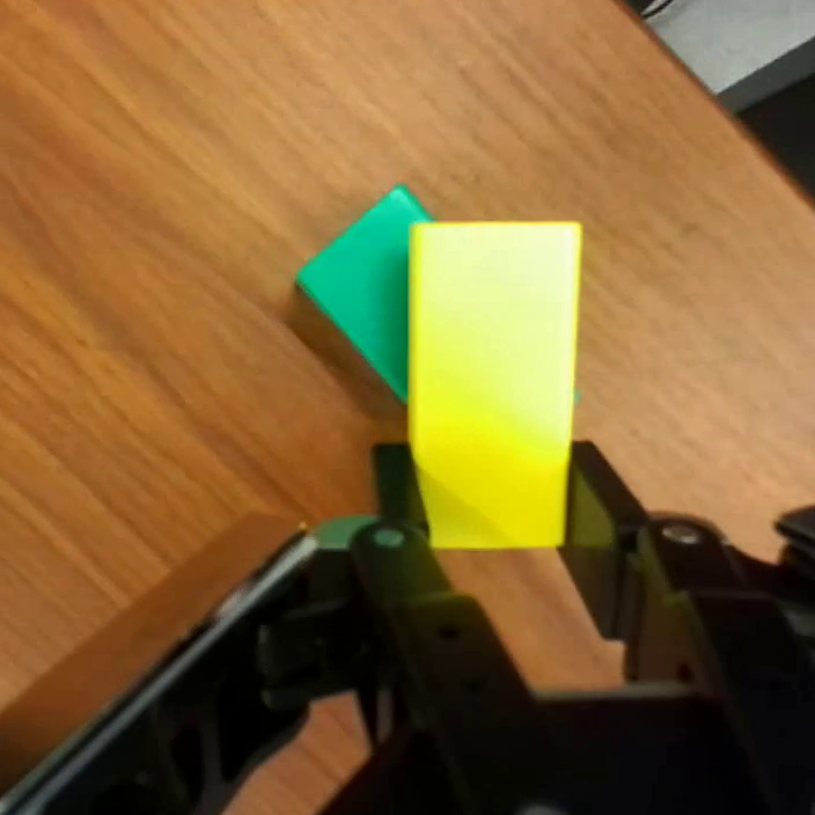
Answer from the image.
What is the longest measurement of the yellow block seen at 493,272? I need it in meters.
About 0.059 m.
Give the depth of the yellow block seen at 493,272 relative to the camera. I need it in meters.
About 0.148 m.
Any idea how far the yellow block seen at 493,272 is from the green block seen at 354,278? I need it in meters.
About 0.038 m.
Jaw opening for the yellow block seen at 493,272? I need it in meters.
About 0.029 m.
